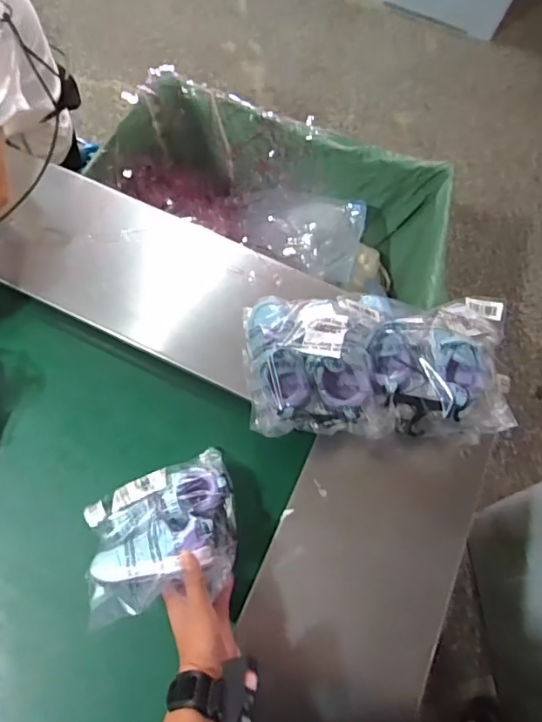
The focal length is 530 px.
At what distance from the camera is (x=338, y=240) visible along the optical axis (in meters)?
1.257

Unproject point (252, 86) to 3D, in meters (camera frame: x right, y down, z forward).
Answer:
(-0.074, -1.076, 2.055)

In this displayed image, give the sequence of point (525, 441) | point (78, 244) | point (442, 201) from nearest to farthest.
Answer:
point (78, 244)
point (442, 201)
point (525, 441)

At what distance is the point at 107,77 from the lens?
78.27 inches

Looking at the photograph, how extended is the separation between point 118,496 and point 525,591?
3.082 ft

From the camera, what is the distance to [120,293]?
904 mm

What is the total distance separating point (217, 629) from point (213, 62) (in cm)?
212.7

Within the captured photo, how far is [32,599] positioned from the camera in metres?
0.706

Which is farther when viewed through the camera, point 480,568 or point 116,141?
point 480,568

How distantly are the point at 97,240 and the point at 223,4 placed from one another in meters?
1.801

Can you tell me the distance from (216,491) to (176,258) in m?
0.403

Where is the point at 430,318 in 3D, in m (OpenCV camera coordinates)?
(0.223, -0.060, 0.751)

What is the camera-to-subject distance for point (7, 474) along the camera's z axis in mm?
753

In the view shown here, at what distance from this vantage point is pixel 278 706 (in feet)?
2.205

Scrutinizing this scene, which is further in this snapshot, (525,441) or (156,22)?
(156,22)

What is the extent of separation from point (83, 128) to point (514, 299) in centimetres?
165.7

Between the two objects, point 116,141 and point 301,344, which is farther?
point 116,141

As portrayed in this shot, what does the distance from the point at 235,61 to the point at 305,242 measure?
1282 mm

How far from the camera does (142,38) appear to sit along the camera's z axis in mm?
2067

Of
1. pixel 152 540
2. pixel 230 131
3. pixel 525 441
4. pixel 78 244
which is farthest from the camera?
pixel 525 441

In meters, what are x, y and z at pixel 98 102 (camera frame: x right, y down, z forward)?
(-0.650, -0.972, 1.949)

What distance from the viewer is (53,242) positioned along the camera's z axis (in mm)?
942

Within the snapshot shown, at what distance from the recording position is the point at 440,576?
2.299ft
